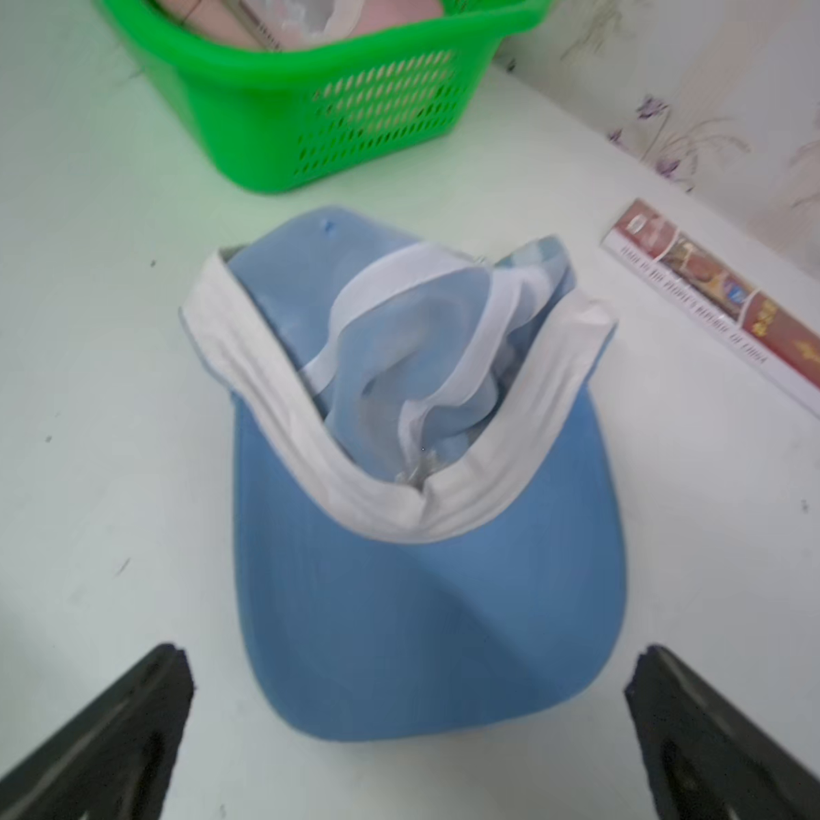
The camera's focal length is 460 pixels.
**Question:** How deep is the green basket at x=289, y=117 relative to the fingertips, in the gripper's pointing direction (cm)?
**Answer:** Approx. 21.2 centimeters.

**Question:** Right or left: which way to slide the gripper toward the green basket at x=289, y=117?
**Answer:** Confirmed: left.

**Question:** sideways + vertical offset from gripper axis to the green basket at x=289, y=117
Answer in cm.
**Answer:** Move the gripper 6.0 centimeters left and 10.7 centimeters up.

